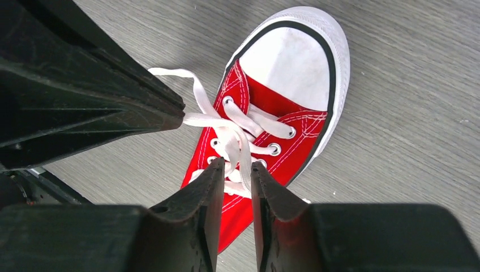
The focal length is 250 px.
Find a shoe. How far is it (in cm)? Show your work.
Position in the image: (269, 122)
Edge pixels: (192, 157), (347, 89)
Size in pixels = sqrt((347 - 192)^2 + (157 - 89)^2) = 169 px
Real size ≈ 12.1 cm
Distance = focal length * real size / size in pixels = 250 * 12.1 / 169 = 17.9 cm
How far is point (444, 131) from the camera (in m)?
0.170
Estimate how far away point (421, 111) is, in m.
0.171
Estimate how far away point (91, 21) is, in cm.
9.2
